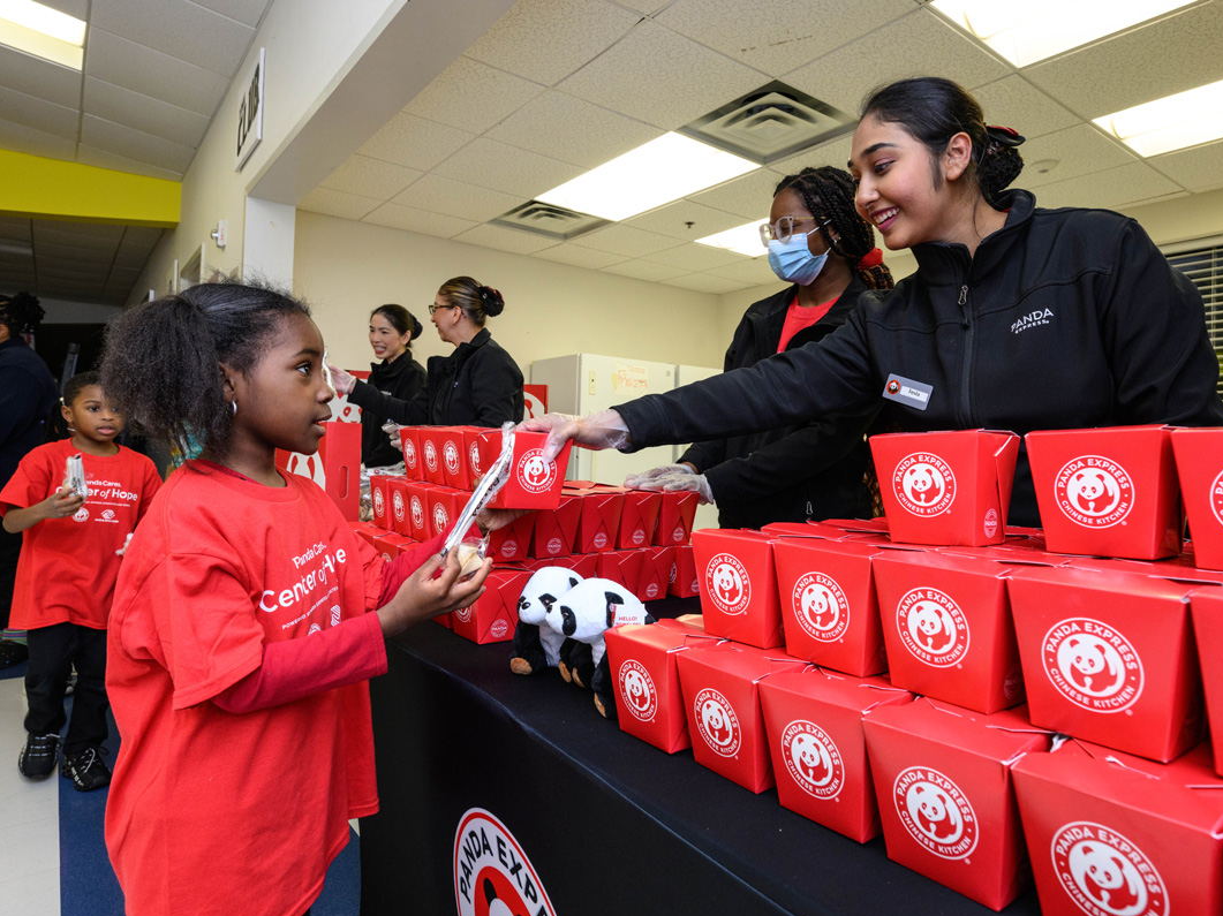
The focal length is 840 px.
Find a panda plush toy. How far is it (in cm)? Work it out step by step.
Pixel: (590, 628)
Edges: (594, 580), (604, 716)
Span in the image = sqrt((604 - 594)**2 + (716 - 580)**2) = 136 px
Physical span ~ 15.0 cm
Distance from the camera = focal length * physical span / span in the image = 840 * 15.0 / 136 = 92.6 cm
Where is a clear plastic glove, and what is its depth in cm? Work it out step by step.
Pixel: (580, 431)
Edges: (515, 430), (629, 430)
Span in the image = 629 - 515 = 114 px
Physical span ~ 13.7 cm
Distance from the camera = focal length * physical span / span in the image = 840 * 13.7 / 114 = 100.9 cm
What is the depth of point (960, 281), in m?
0.859
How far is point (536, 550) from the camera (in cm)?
118.2
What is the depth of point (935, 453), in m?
0.742
